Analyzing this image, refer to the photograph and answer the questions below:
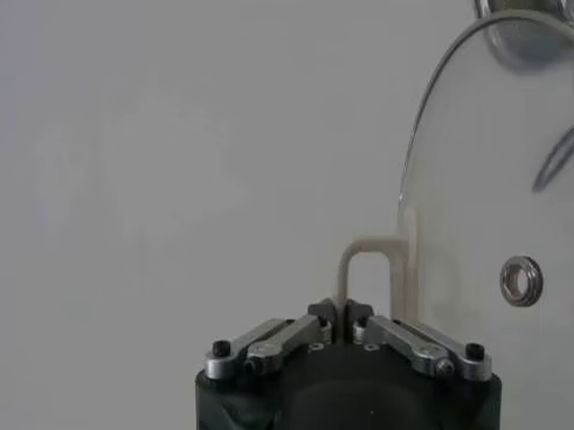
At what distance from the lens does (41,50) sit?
56.3cm

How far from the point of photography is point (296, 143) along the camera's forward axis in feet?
1.66

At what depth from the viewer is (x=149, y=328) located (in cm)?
53.9

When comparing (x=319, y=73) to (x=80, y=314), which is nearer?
(x=319, y=73)

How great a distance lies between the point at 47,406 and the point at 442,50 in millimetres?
727

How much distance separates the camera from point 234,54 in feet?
1.71

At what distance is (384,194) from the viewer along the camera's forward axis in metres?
0.49

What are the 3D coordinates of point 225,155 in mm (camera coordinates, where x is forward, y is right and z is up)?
(520, -81, 78)

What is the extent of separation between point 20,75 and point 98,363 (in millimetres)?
419

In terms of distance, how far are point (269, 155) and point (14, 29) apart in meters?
0.41

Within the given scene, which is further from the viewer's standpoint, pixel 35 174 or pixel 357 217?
pixel 35 174

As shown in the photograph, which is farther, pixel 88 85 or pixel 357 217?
pixel 88 85

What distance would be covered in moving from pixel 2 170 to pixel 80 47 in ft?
0.67

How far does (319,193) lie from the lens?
19.71 inches

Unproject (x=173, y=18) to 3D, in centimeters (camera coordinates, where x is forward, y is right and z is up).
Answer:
(53.6, -15.4, 26.9)

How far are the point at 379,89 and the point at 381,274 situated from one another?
24.4 cm

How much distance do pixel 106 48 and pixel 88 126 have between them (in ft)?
0.36

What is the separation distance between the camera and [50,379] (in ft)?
1.82

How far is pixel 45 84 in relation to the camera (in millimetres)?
562

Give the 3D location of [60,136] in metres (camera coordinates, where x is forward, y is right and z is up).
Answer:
(0.557, -0.314, 0.110)

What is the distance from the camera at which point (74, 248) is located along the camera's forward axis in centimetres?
55.3
